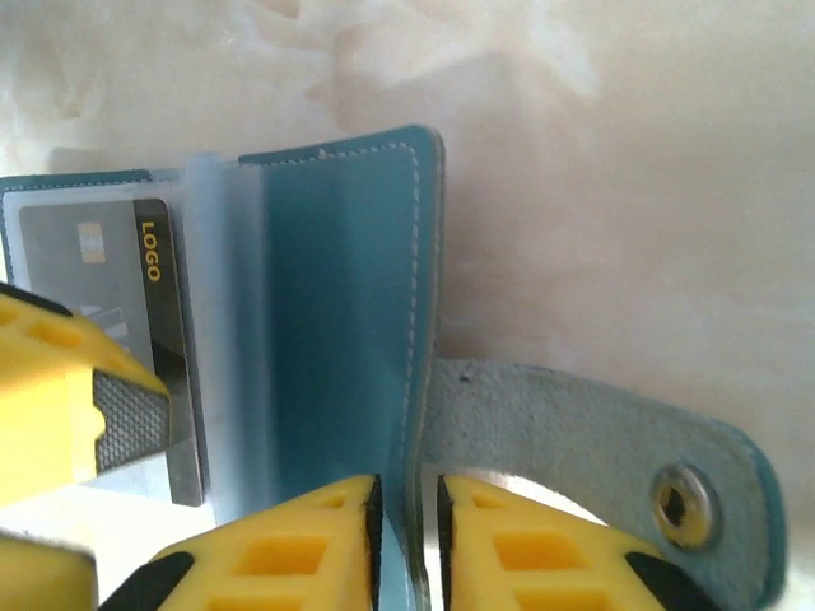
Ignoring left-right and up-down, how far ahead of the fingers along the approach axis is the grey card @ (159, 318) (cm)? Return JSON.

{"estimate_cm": 4.9}

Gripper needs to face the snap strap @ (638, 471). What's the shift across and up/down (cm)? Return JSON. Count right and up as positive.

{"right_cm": 2.9, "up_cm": 2.5}

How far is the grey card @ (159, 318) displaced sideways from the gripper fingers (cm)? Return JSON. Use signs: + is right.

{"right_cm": -6.6}

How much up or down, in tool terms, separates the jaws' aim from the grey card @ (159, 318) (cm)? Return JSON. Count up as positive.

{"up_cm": 1.3}

